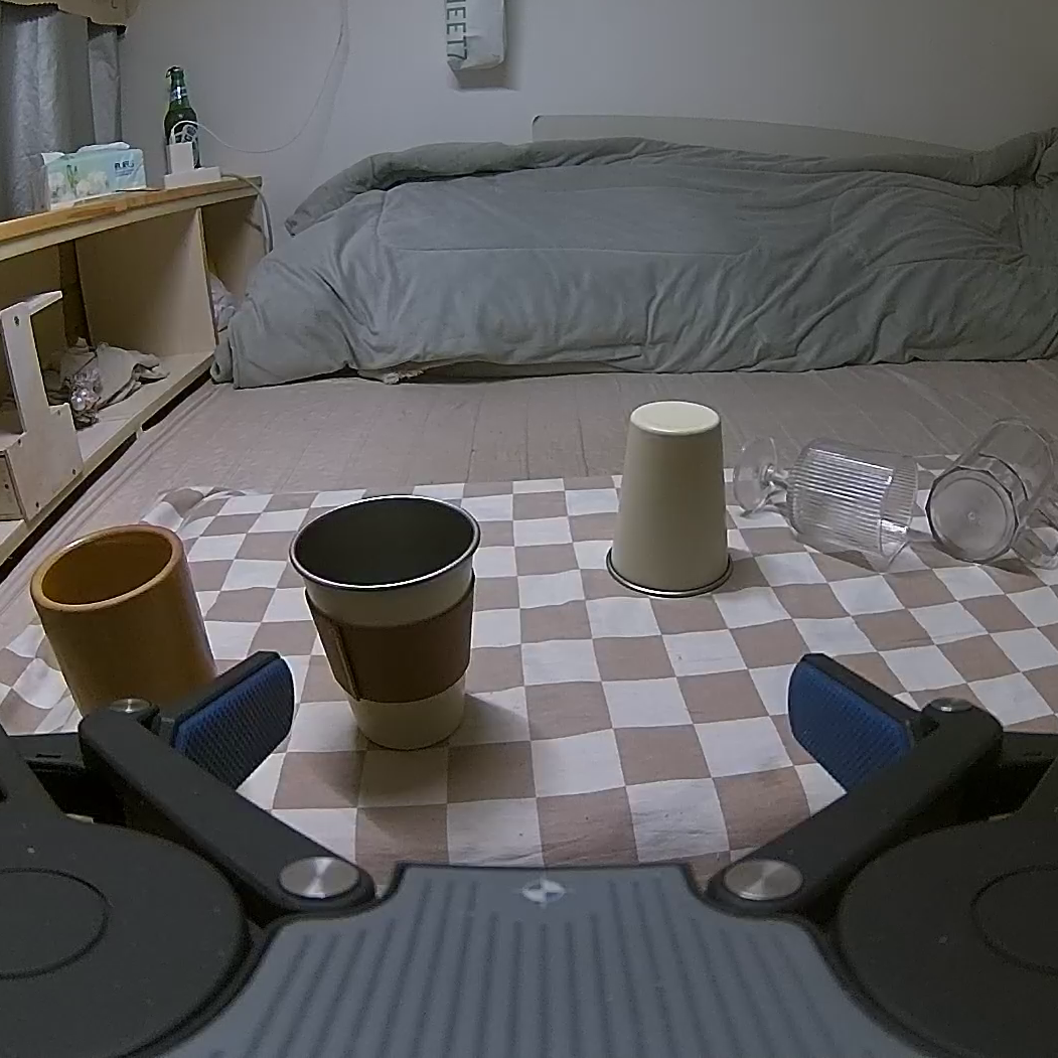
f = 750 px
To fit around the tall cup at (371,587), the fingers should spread 6.9 cm.
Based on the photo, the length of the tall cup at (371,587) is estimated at 11.8 cm.
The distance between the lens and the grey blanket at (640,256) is 115.8 cm.
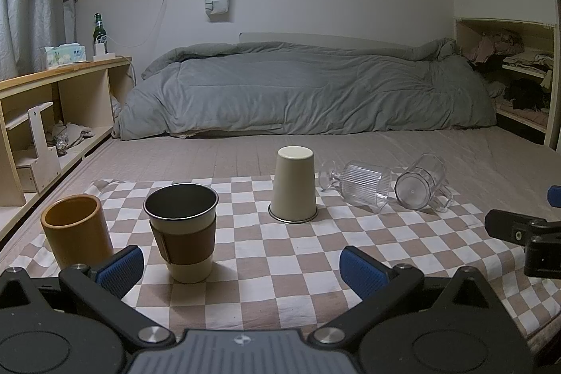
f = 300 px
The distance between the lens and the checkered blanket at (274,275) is 35.5 cm.
